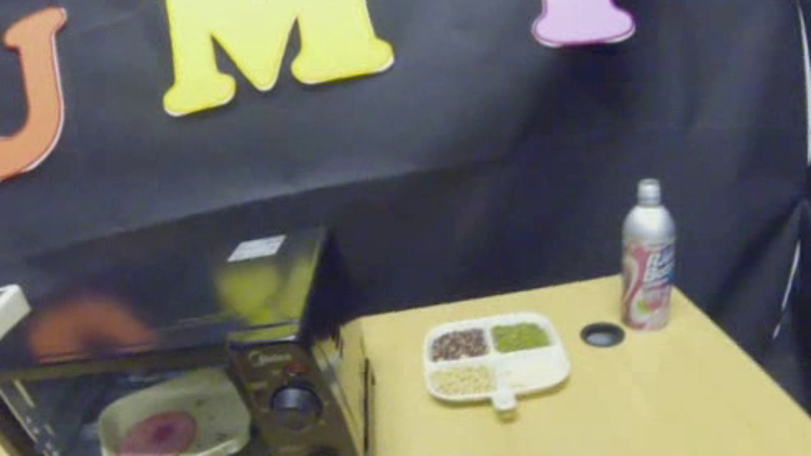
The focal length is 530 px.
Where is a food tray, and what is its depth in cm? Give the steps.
Location: (476, 367)
Edge pixels: (425, 373), (567, 354)
Apparent size = √((567 - 425)² + (373 - 354)²) = 143 px
Real size ≈ 16.2 cm
Distance = focal length · real size / apparent size = 530 · 16.2 / 143 = 60.0 cm
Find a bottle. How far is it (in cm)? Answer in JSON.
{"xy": [652, 228], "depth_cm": 56.4}
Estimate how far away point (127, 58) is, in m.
0.609
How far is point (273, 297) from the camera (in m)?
0.395
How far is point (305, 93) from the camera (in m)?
0.672
